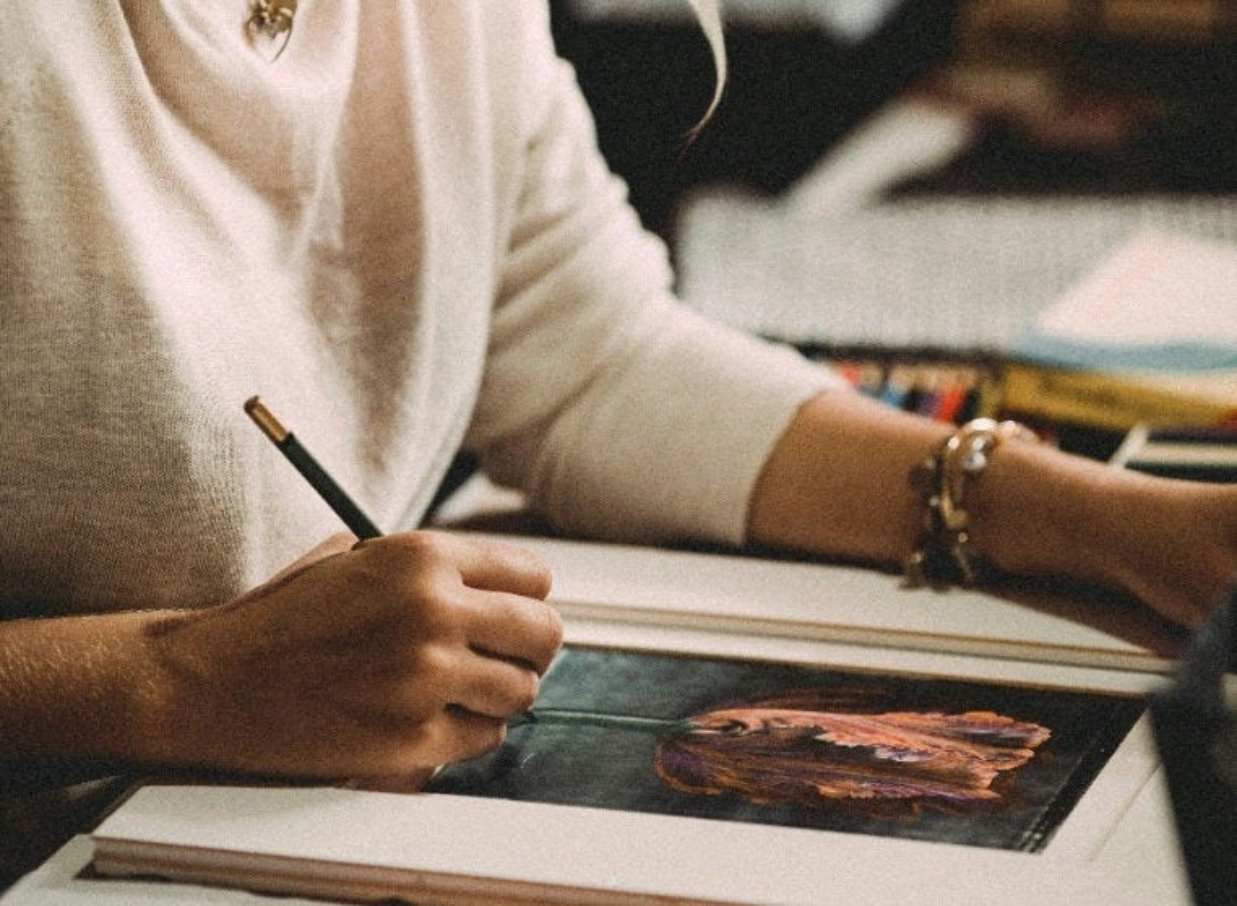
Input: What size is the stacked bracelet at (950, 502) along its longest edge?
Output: 7.2 centimetres
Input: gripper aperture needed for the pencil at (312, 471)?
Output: 0.7 centimetres
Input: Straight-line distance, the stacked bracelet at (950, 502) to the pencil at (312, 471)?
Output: 28.8 centimetres
